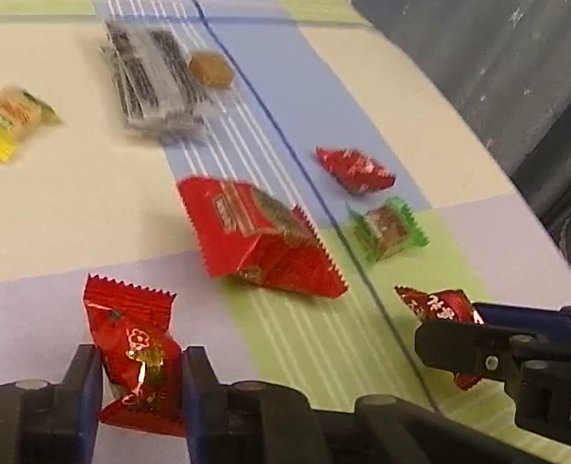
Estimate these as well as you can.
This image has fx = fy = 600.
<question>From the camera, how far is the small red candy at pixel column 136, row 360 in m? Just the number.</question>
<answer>0.143</answer>
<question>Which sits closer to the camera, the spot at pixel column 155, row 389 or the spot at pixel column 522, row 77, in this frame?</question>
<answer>spot at pixel column 155, row 389</answer>
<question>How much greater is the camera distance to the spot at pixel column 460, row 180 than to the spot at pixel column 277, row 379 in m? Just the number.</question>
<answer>0.149</answer>
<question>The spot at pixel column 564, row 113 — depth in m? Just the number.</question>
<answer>1.132</answer>
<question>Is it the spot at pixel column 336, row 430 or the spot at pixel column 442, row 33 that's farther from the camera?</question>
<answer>spot at pixel column 442, row 33</answer>
